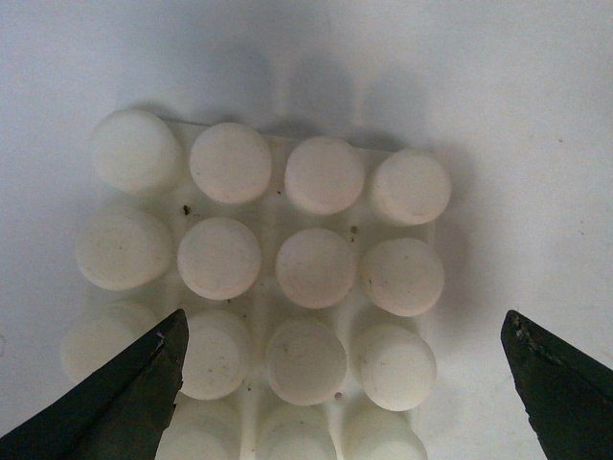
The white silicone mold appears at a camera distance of 0.12 m.
